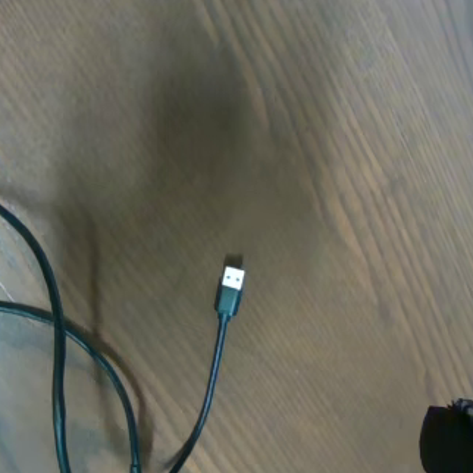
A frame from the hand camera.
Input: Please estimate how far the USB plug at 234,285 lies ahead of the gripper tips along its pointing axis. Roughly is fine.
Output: 19 cm
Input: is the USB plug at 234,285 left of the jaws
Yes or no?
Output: no
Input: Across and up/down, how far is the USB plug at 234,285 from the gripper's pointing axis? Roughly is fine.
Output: 2 cm right; 7 cm down
